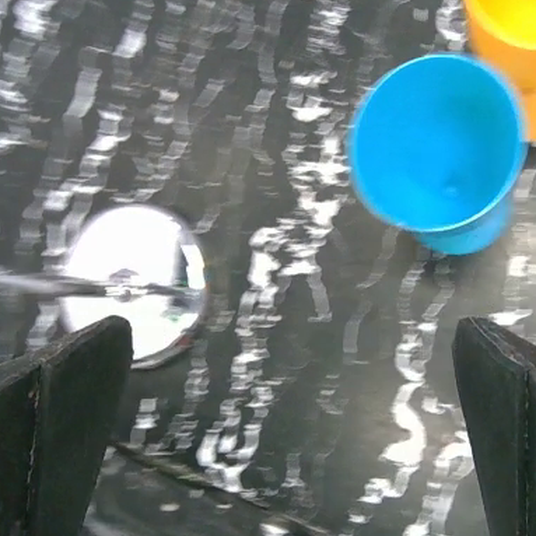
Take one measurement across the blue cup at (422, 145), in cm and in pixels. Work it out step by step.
Real size ≈ 8.3 cm
Endpoints: (349, 126), (520, 172)
Size in the image = sqrt((520 - 349)^2 + (172 - 126)^2) = 177 px
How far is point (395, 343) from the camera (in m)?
0.418
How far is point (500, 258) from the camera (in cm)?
40.2
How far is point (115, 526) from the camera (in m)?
0.472
